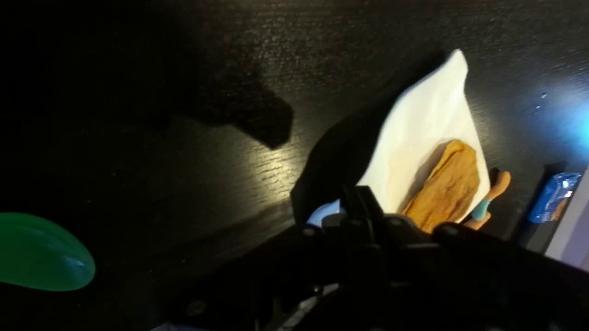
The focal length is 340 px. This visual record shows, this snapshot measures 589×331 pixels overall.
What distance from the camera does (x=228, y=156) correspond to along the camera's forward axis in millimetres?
174

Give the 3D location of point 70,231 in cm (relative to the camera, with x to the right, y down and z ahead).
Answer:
(-10.3, 3.0, 15.4)

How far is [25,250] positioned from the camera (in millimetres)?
139

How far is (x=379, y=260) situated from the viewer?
97 mm

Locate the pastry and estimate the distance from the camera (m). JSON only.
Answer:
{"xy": [445, 188], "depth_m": 0.259}

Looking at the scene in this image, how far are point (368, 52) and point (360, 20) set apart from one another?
0.059 feet

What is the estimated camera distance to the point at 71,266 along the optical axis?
14.8 centimetres

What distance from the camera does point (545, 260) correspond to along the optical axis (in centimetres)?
10.3

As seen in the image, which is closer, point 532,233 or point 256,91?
point 256,91

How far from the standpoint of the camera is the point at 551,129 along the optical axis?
1.069 feet

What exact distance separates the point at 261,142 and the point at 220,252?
0.073 metres

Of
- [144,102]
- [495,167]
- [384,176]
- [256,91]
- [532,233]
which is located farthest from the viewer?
[532,233]

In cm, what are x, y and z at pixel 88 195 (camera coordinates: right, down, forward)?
(-9.2, 1.3, 15.0)

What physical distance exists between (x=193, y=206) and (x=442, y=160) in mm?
177

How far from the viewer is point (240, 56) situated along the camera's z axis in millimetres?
154

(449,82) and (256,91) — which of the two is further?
(449,82)

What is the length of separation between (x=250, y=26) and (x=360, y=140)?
9.9 centimetres

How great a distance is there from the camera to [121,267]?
175mm
